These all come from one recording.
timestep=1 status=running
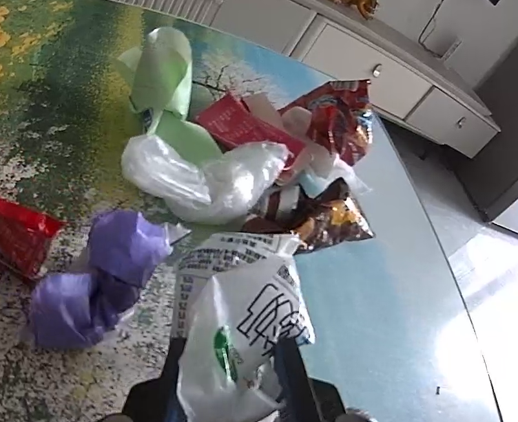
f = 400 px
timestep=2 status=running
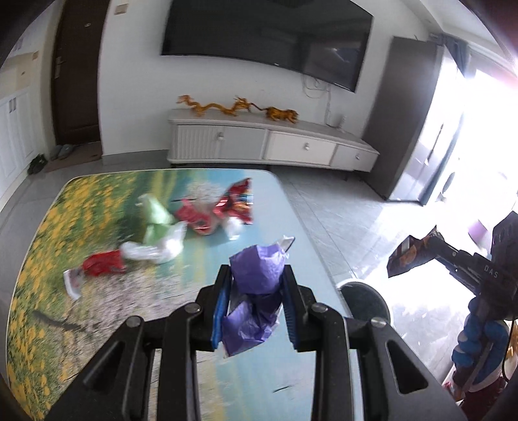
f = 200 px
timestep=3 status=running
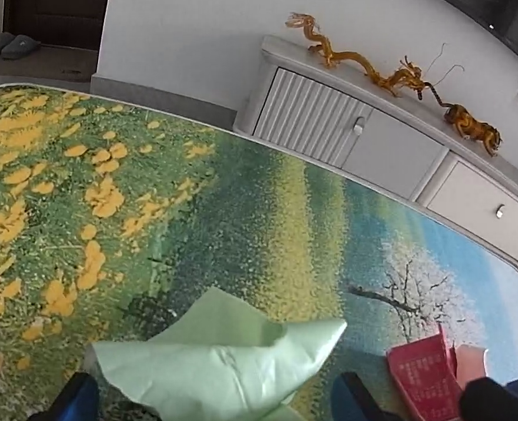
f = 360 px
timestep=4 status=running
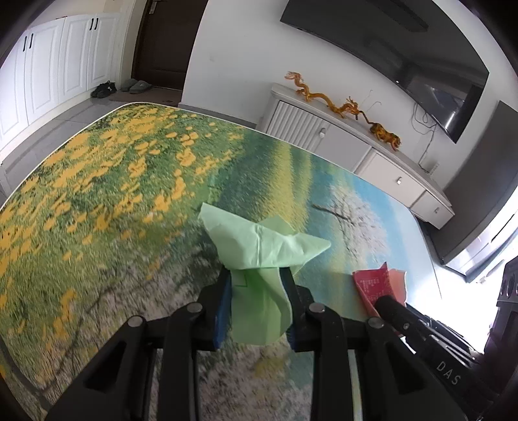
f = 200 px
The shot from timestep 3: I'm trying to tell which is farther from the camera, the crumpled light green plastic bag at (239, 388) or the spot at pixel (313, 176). The spot at pixel (313, 176).
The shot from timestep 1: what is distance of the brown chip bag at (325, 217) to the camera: 22.1 centimeters.
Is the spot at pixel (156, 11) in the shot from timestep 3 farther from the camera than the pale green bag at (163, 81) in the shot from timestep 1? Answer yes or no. Yes.
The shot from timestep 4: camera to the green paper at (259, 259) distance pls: 10.5 centimeters.
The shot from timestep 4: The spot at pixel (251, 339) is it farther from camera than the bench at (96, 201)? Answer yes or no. No.
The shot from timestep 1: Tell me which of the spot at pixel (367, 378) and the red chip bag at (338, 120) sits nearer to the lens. The spot at pixel (367, 378).
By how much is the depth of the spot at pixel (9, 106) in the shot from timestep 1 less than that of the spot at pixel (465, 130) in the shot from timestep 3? 90.7 centimeters.
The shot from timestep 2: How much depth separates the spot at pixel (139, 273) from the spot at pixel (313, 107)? 121.9 centimeters.
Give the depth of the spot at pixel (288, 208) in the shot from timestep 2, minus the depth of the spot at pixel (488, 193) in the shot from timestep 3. -66.4 centimeters.
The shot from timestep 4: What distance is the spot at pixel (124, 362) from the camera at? 4.1 centimeters.
